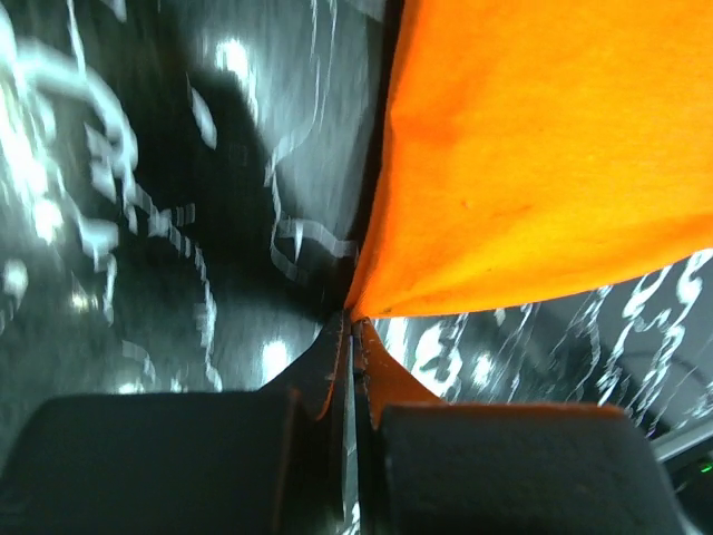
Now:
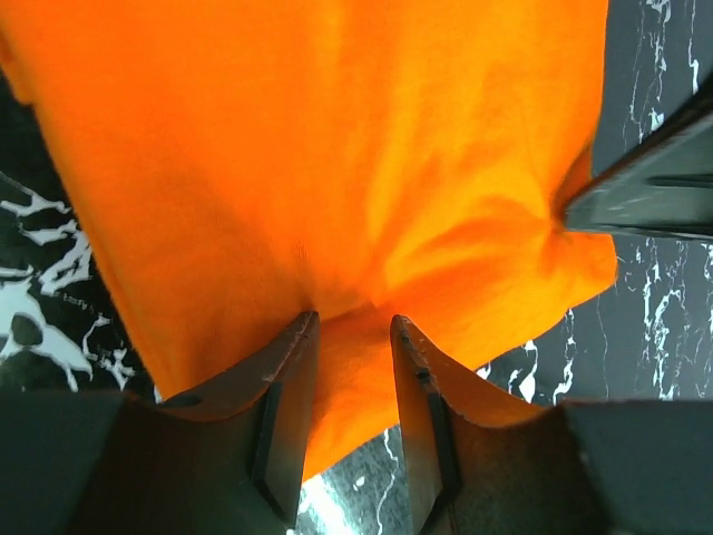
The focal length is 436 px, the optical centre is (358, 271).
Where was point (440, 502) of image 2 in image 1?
on the gripper
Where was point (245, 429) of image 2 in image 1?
on the gripper
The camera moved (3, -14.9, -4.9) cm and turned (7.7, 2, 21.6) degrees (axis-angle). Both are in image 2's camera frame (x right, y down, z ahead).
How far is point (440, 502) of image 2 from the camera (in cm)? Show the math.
Match in image 1: it moves with the camera, so can't triangulate
Depth by eye: about 7.1 cm
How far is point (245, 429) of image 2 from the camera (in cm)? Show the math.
Match in image 1: it moves with the camera, so can't triangulate
Depth by eye: about 6.6 cm
